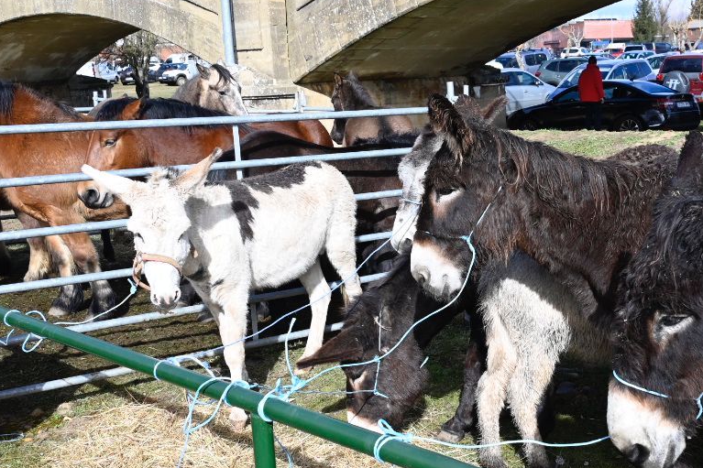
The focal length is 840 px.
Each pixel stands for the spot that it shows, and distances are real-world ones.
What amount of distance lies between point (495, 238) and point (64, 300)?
5489 millimetres

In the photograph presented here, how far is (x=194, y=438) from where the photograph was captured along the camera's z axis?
4.99m

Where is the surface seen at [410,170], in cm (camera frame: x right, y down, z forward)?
(34, -36, 475)

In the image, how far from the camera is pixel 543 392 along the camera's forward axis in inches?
177

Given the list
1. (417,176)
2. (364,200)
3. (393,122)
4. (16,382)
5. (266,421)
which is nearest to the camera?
(266,421)

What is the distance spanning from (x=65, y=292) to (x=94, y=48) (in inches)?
1113

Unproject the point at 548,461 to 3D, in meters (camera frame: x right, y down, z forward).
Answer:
(1.09, 1.26, 4.47)

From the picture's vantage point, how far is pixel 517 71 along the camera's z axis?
26.7 meters

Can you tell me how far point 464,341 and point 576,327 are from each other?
9.18ft

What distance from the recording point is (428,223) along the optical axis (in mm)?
4091

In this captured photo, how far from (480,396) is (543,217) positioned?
3.71 ft

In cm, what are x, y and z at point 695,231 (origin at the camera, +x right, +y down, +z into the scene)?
(115, -1, 266)

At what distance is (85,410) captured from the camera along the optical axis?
573cm

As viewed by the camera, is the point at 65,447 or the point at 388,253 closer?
the point at 65,447

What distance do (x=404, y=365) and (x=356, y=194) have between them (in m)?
3.05

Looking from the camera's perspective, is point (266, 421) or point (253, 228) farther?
point (253, 228)

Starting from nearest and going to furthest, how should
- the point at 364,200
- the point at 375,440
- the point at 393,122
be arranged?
the point at 375,440
the point at 364,200
the point at 393,122

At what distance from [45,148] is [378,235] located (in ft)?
10.4

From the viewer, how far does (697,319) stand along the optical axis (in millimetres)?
2644

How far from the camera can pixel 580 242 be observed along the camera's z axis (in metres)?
3.97

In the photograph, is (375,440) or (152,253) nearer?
(375,440)

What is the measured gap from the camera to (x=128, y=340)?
7464 mm

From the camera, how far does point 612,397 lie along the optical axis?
2703 millimetres
